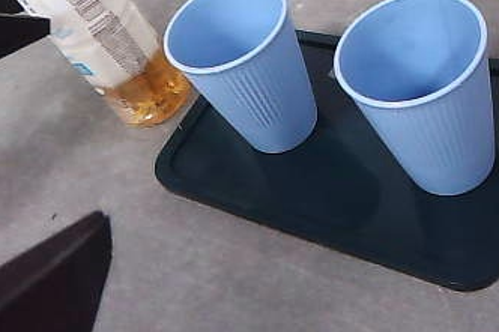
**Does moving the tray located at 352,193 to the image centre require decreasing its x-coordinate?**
yes

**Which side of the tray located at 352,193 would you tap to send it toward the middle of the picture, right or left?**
right

